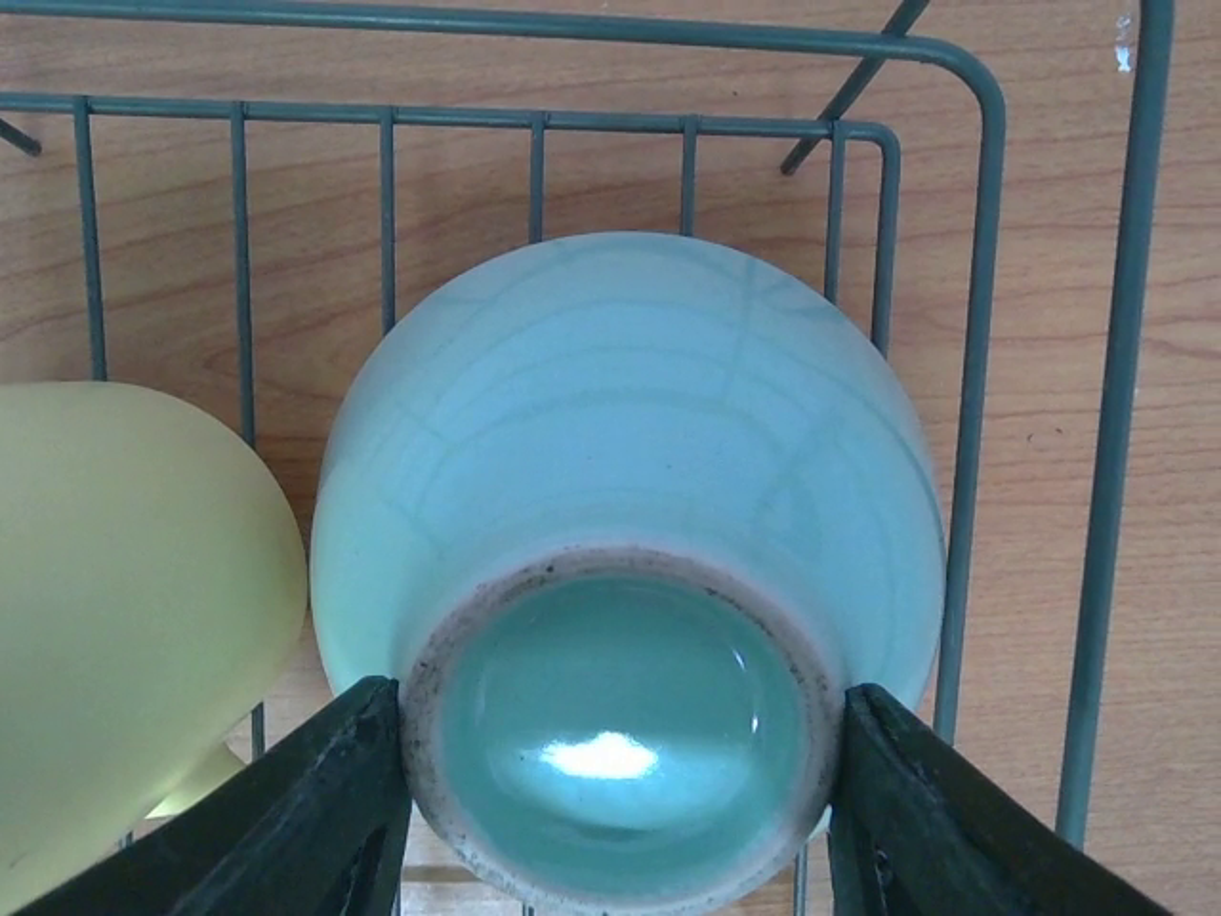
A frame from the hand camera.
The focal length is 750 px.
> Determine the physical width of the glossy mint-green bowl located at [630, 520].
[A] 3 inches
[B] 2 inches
[A] 3 inches
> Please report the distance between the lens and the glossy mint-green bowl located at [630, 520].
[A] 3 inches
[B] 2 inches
[A] 3 inches
